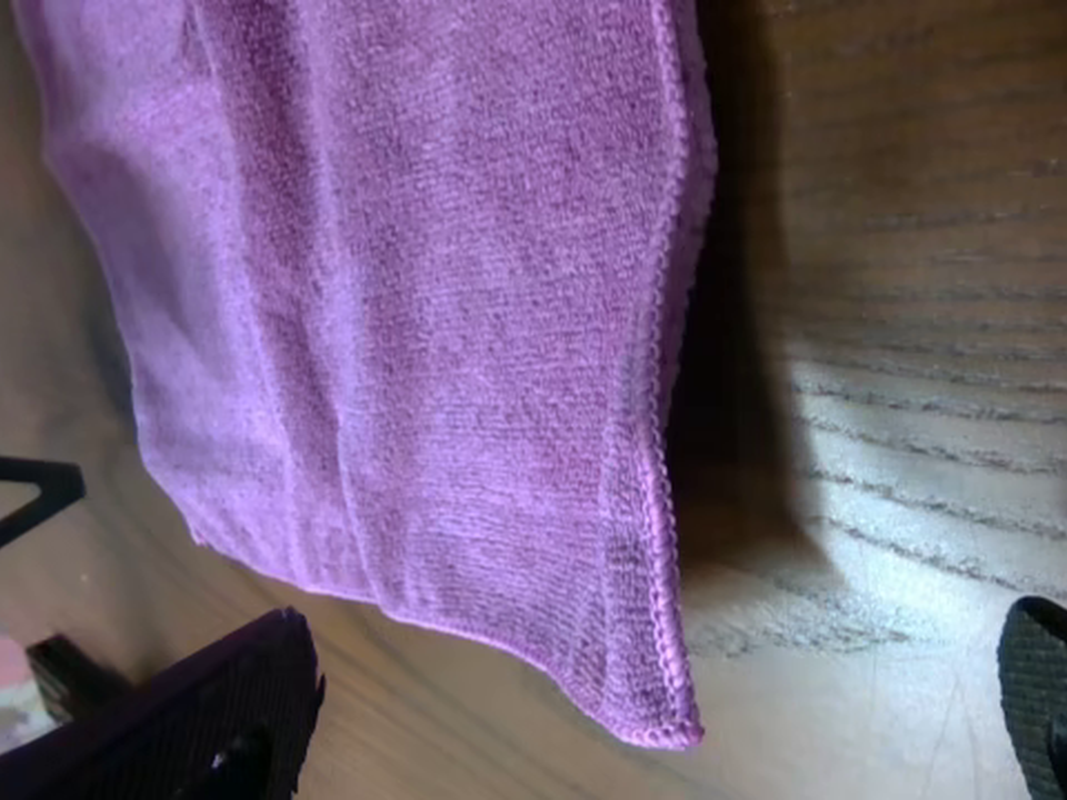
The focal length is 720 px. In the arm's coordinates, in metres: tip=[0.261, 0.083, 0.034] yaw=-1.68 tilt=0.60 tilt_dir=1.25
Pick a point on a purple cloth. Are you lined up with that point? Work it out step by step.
Purple cloth: pixel (390, 185)
Spot straight below the gripper: (791, 519)
Offset right in the image ≈ -0.100 m
Offset up in the image ≈ 0.058 m
Image right, in the arm's axes = (cos(yaw), sin(yaw)) = (cos(-1.68), sin(-1.68)) = (-0.109, -0.994)
Image up, in the arm's axes = (-sin(yaw), cos(yaw)) = (0.994, -0.109)
Move = offset right × image right + offset up × image up = -0.100 × (-0.109, -0.994) + 0.058 × (0.994, -0.109) = (0.069, 0.093) m
New position = tip + move = (0.261, 0.083) + (0.069, 0.093) = (0.330, 0.176) m
Length of the move = √(0.069² + 0.093²) = 0.116 m
Lined up (within 0.02 m)? 0.116 ≥ 0.02, so no
